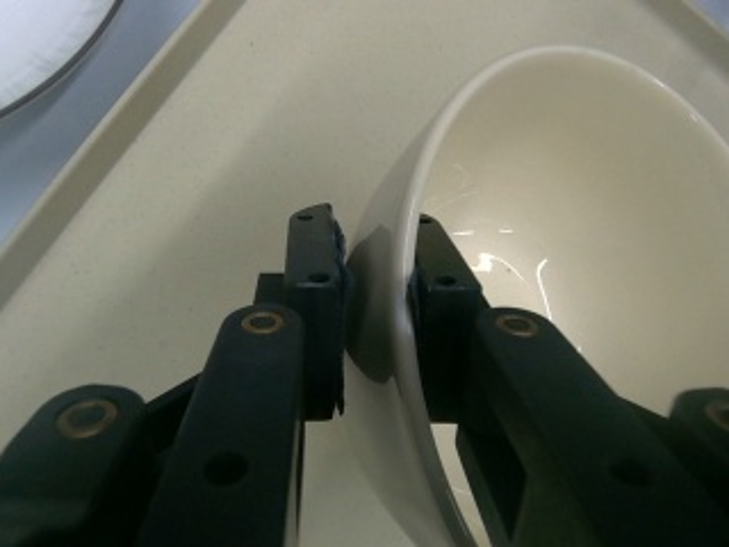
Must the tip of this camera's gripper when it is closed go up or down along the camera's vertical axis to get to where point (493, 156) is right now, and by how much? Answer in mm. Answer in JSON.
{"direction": "up", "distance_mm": 25}

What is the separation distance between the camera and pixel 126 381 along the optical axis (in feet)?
0.51

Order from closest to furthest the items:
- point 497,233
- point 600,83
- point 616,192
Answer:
point 600,83
point 616,192
point 497,233

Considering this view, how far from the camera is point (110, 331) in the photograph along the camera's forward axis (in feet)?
0.51

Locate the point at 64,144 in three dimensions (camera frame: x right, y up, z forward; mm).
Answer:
(-100, 43, 157)

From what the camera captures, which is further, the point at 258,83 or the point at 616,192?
the point at 258,83

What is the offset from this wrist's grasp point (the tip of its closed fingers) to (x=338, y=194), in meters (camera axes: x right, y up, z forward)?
(-0.006, 0.024, 0.074)

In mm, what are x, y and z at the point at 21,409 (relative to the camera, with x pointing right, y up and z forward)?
(-106, -42, 144)

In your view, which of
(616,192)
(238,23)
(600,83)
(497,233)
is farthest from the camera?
(238,23)

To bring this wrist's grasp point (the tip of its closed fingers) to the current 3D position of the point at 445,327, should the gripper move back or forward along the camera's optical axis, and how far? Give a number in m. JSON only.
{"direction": "back", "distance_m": 0.036}

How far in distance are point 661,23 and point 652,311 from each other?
0.16 meters

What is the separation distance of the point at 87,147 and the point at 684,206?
16.6cm

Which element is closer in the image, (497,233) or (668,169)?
(668,169)

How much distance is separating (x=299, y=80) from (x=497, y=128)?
91mm

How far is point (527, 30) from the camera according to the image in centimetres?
21.4

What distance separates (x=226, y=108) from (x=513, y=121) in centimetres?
10.2

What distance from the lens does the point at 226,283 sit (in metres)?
0.17

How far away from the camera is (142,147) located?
16.2 cm

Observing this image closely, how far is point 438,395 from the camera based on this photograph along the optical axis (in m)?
0.07

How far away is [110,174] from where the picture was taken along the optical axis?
158 millimetres

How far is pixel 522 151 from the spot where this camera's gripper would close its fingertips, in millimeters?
54

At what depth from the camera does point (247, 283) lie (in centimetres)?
16.9

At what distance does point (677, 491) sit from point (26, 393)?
166mm

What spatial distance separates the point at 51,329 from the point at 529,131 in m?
0.15

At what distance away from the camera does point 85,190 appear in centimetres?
15.2

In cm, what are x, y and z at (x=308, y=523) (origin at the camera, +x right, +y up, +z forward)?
(-1.9, -8.5, 16.7)
